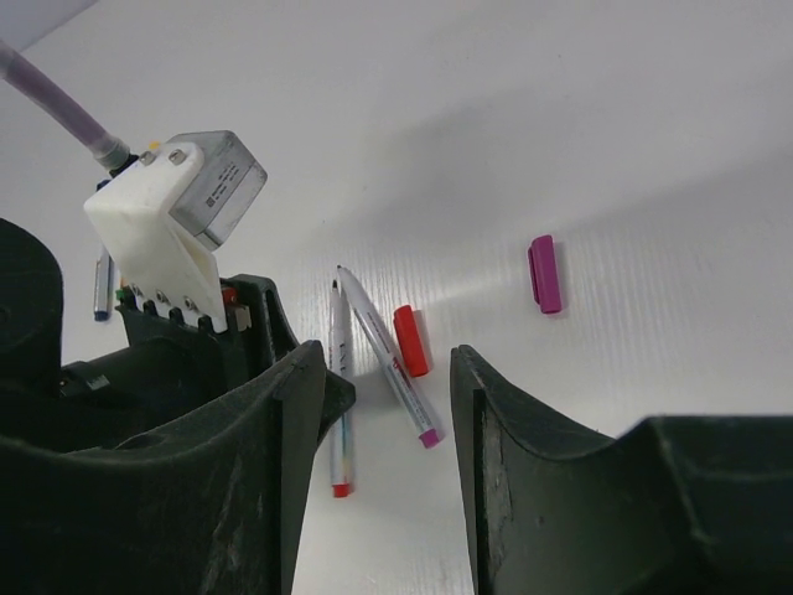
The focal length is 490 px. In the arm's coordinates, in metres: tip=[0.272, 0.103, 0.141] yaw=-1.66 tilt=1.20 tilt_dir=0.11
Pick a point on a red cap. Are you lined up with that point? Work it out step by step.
Red cap: pixel (409, 337)
Going straight down, the gripper lands at: (510, 384)
Gap right in the picture ~ -0.057 m
Gap up in the picture ~ 0.028 m
Picture right, in the arm's axes = (cos(yaw), sin(yaw)) = (cos(-1.66), sin(-1.66)) = (-0.089, -0.996)
Picture up, in the arm's axes = (-sin(yaw), cos(yaw)) = (0.996, -0.089)
Move = gap right * picture right + gap up * picture up = -0.057 * (-0.089, -0.996) + 0.028 * (0.996, -0.089) = (0.033, 0.054) m
New position = tip + move = (0.272, 0.103) + (0.033, 0.054) = (0.305, 0.157) m
Distance to move = sqrt(0.033**2 + 0.054**2) = 0.063 m
Lined up (within 0.02 m)? 0.063 >= 0.02, so no
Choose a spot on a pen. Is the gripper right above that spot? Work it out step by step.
Pen: pixel (376, 331)
Going straight down, the gripper lands at: (510, 384)
Gap right in the picture ~ -0.084 m
Gap up in the picture ~ 0.036 m
Picture right, in the arm's axes = (cos(yaw), sin(yaw)) = (cos(-1.66), sin(-1.66)) = (-0.089, -0.996)
Picture up, in the arm's axes = (-sin(yaw), cos(yaw)) = (0.996, -0.089)
Move = gap right * picture right + gap up * picture up = -0.084 * (-0.089, -0.996) + 0.036 * (0.996, -0.089) = (0.043, 0.080) m
New position = tip + move = (0.272, 0.103) + (0.043, 0.080) = (0.315, 0.183) m
Distance to move = sqrt(0.043**2 + 0.080**2) = 0.091 m
Lined up (within 0.02 m)? 0.091 >= 0.02, so no
